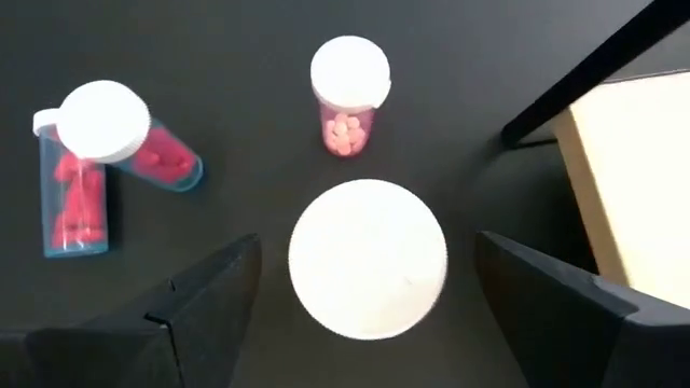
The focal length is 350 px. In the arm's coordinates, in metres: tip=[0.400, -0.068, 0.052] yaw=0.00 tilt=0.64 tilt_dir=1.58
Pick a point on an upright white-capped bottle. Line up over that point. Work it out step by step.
Upright white-capped bottle: pixel (367, 259)
Spot straight below the gripper: (377, 252)
Error right in the picture ~ -0.003 m
Error up in the picture ~ -0.002 m
Picture right, in the arm's axes = (cos(yaw), sin(yaw)) = (cos(0.00), sin(0.00)) = (1.000, 0.000)
Picture up, in the arm's axes = (-sin(yaw), cos(yaw)) = (0.000, 1.000)
Move = error right * picture right + error up * picture up = -0.003 * (1.000, 0.000) + (-0.002) * (0.000, 1.000) = (-0.003, -0.002) m
Goal = tip + move = (0.400, -0.068) + (-0.003, -0.002) = (0.397, -0.070) m
Distance to move = sqrt((-0.003)**2 + (-0.002)**2) = 0.004 m
Lined up already (within 0.02 m)? 0.004 < 0.02, so yes
